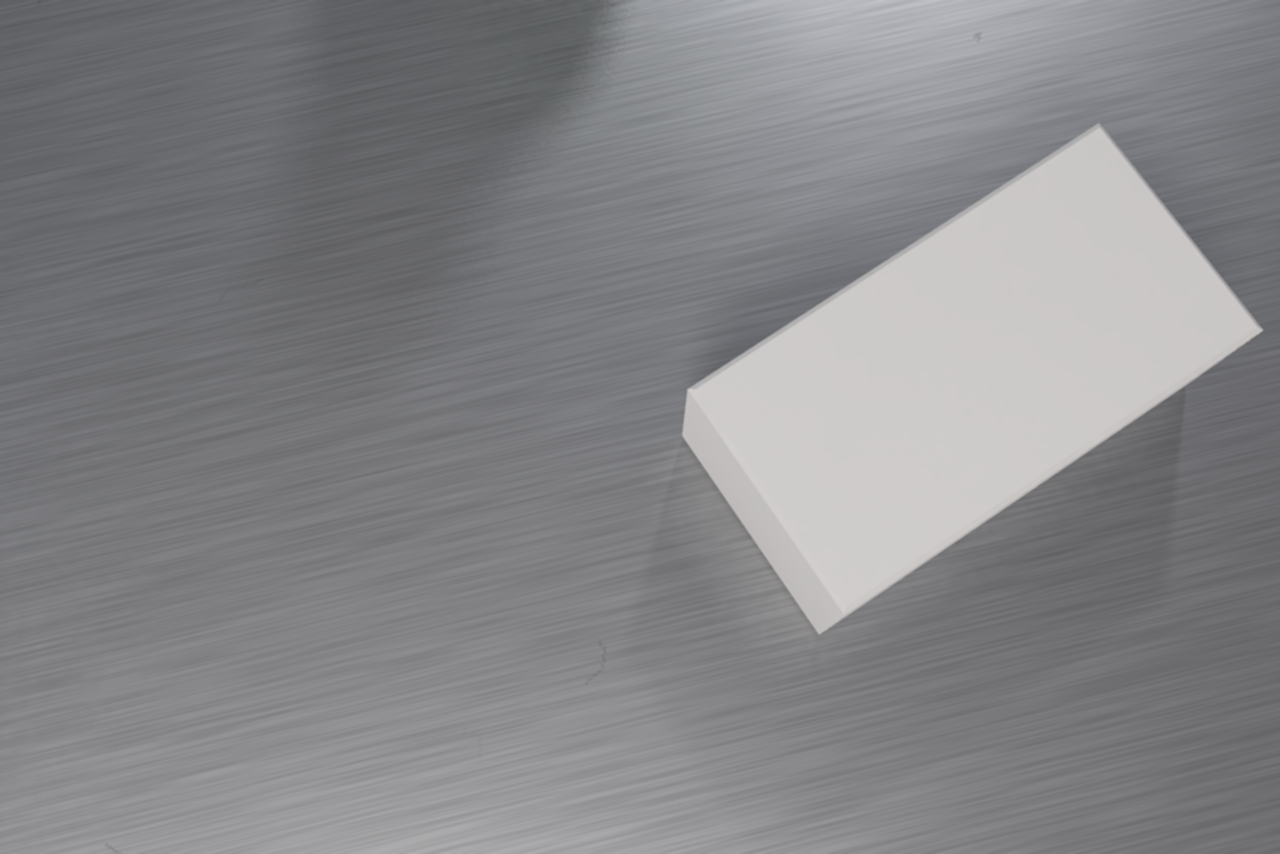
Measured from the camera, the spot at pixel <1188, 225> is 253 mm away.
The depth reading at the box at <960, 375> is 213 mm.
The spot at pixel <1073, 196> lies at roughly 220 mm from the camera.
